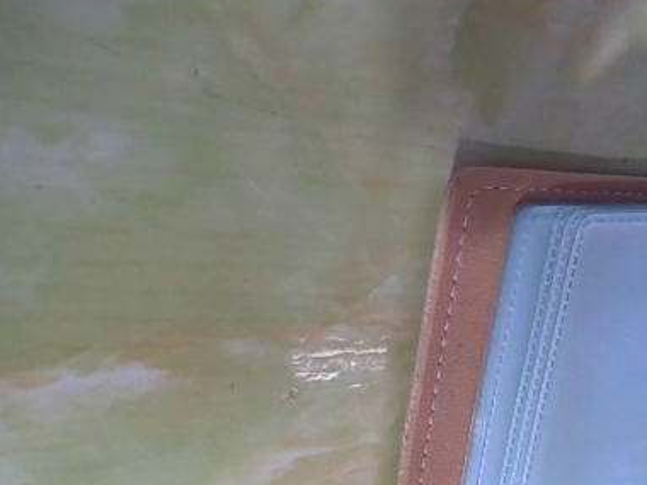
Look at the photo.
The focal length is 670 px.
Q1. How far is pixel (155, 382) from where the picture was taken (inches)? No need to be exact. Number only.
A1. 4

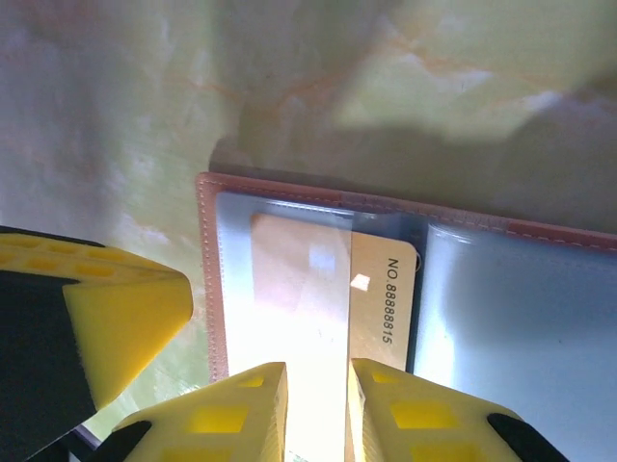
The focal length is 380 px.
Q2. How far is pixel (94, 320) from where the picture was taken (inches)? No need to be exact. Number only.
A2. 4

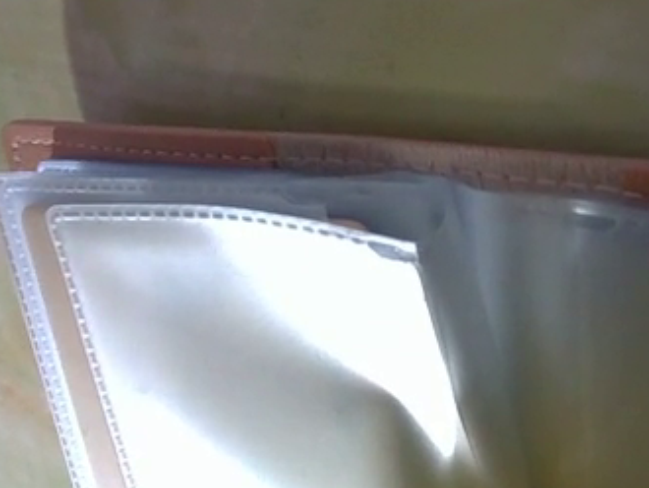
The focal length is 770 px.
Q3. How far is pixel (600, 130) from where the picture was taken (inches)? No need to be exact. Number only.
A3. 3

